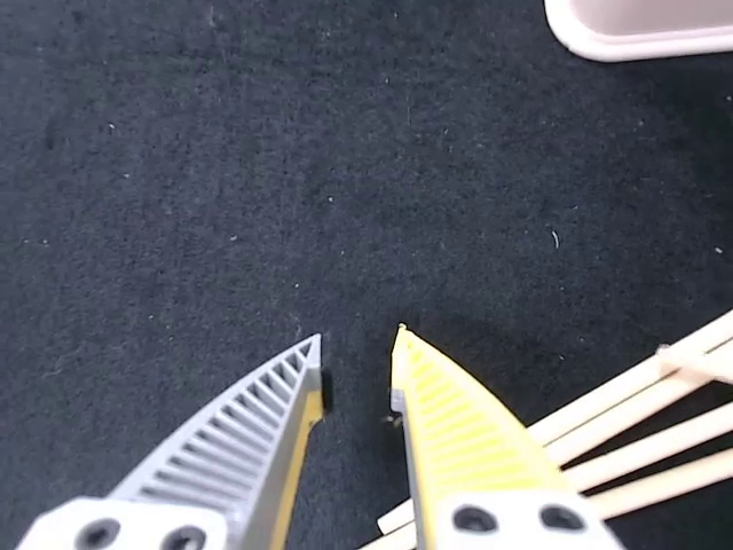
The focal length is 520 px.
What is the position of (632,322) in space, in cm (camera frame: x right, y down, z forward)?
(7.5, 1.5, 14.0)

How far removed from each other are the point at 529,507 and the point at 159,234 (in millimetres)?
130

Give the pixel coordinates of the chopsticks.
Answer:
(643,414)

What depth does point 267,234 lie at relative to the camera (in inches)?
6.20

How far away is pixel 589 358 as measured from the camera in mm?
139

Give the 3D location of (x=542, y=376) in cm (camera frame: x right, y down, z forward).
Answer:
(5.0, 2.9, 14.0)

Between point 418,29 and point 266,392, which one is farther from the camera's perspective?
point 418,29

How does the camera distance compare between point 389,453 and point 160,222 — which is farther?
point 160,222

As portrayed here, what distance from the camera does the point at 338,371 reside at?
146 millimetres

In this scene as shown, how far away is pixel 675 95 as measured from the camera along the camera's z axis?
15.2 cm

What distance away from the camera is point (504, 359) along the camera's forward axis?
0.465 ft

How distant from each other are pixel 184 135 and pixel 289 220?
4.6 cm

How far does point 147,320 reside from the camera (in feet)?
0.511

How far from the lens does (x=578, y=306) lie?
0.143 m

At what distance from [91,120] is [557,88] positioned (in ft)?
0.489

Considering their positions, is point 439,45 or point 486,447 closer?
point 486,447

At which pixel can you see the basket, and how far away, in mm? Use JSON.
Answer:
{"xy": [643, 34], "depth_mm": 153}

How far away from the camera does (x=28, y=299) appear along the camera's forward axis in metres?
0.161

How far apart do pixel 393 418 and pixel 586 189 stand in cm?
8.5
